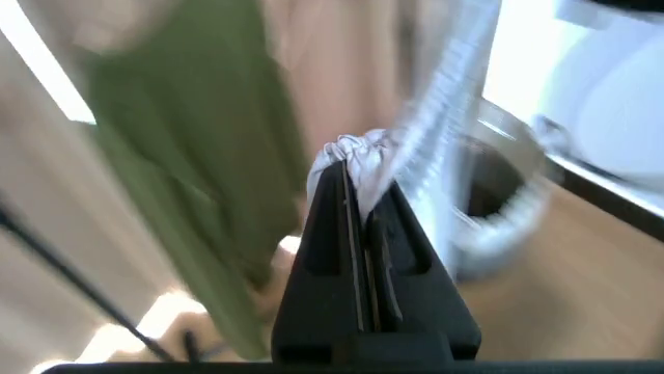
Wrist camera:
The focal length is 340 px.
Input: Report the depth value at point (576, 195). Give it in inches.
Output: 52 in.
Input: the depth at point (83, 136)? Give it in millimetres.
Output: 695 mm.
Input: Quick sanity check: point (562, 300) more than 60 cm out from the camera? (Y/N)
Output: Y.
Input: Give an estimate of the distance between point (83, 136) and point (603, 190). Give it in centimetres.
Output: 162 cm.
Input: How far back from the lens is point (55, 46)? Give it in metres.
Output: 0.59 m.
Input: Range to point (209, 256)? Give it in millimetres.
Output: 477 mm.
